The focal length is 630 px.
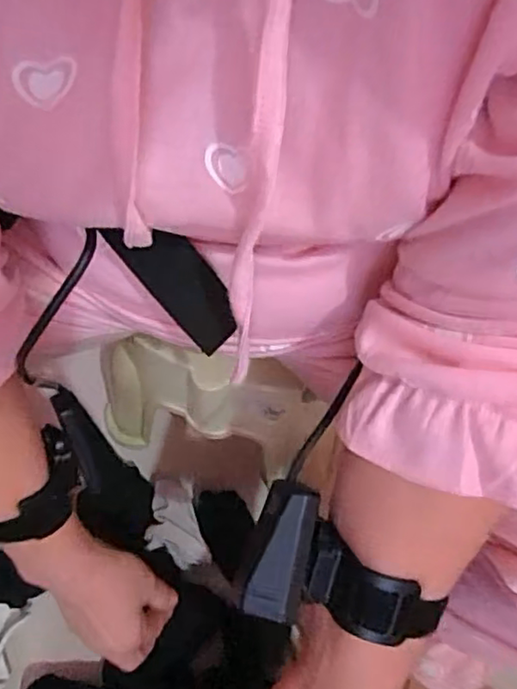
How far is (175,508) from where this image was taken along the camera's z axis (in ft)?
2.024

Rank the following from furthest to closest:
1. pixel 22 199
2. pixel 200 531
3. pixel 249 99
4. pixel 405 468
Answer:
pixel 200 531, pixel 405 468, pixel 22 199, pixel 249 99

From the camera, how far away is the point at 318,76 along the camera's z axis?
0.673ft

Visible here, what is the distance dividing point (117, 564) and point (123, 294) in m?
0.222

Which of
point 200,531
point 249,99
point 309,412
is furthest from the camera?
point 200,531

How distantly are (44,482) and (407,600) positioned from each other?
0.721ft

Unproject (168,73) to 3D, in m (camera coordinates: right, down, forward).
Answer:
(-0.031, -0.091, 0.216)

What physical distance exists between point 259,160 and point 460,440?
15.0 cm

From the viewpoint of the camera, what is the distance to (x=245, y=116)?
228 millimetres

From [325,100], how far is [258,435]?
413mm

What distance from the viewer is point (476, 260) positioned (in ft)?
0.784

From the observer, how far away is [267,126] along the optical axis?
201 mm

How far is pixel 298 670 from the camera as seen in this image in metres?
0.345

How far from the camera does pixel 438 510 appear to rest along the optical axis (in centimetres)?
30.0

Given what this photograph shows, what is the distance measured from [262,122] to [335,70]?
0.026 metres

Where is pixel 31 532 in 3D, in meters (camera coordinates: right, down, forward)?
(-0.144, 0.119, 0.381)

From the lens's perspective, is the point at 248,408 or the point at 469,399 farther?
the point at 248,408

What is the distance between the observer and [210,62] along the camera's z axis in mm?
215

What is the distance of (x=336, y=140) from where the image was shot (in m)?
0.218

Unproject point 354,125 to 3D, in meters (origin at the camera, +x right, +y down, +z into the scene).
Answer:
(0.030, -0.069, 0.210)

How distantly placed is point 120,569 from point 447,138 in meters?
0.374

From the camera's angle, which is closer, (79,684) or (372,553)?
(372,553)

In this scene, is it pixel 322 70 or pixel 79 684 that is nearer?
pixel 322 70
